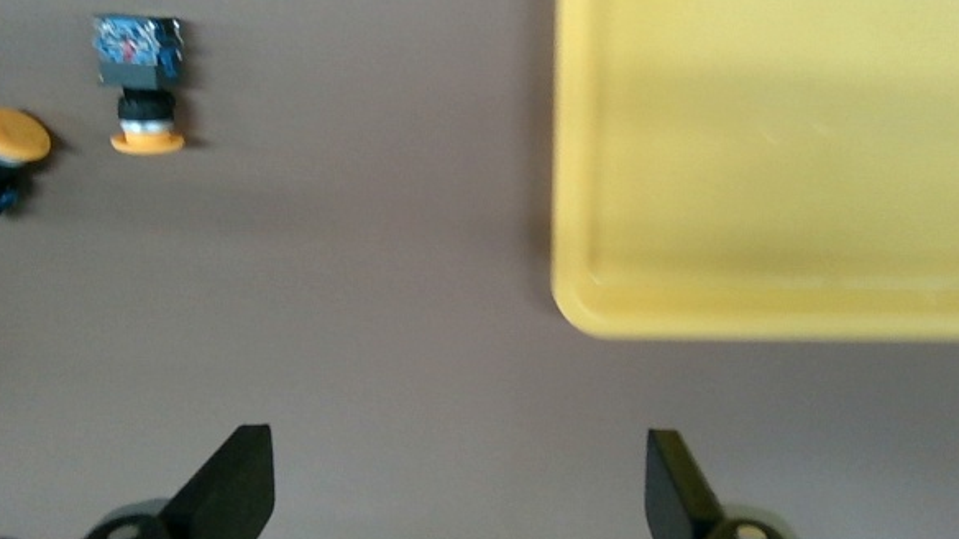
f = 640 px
Operator: Find the left/right offset of the yellow tray at (800,110) relative to the tips of the gripper. Measure in cm. No need to be exact. Count right as positive.
Robot: 19
Operator: How far forward must the end effector still travel before its fingertips draw level with the yellow tray at (800,110) (cm)? No need to be exact.
Robot: 23
Operator: Robot, how far up or down in your own frame do you need to shift to line up with the yellow tray at (800,110) (cm)? No need to be exact. Positive means down.
Robot: -9
